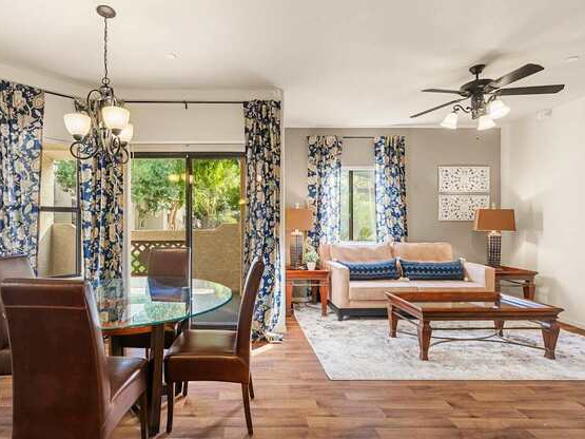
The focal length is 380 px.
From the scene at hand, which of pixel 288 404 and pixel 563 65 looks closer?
pixel 288 404

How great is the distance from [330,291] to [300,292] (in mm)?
797

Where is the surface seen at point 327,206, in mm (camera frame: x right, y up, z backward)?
(530, 201, -5841)

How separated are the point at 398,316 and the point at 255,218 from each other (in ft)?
6.03

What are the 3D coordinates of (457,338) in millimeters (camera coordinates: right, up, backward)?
(1733, -1242, -4033)

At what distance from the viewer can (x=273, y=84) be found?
4108 mm

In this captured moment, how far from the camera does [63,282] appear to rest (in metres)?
1.52

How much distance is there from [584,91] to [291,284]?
408 centimetres

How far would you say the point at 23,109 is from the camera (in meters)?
3.59

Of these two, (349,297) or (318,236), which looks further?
(318,236)

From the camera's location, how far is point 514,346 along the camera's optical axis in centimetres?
380

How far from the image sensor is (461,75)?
12.6 feet

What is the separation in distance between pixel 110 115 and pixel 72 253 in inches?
93.5

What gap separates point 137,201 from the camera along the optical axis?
4424mm

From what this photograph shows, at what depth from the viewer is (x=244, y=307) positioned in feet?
7.58

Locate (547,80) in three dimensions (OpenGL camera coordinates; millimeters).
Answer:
(2661, 1446, -4026)

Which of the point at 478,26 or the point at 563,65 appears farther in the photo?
the point at 563,65

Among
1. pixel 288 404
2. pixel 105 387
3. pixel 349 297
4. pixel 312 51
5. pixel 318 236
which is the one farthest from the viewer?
pixel 318 236

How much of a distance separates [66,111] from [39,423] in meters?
3.36

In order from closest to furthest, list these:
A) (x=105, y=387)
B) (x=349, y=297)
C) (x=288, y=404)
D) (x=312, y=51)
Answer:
(x=105, y=387), (x=288, y=404), (x=312, y=51), (x=349, y=297)

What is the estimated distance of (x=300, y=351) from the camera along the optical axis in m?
3.67

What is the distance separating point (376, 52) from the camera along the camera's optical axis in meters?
3.29

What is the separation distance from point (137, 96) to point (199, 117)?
0.72 metres
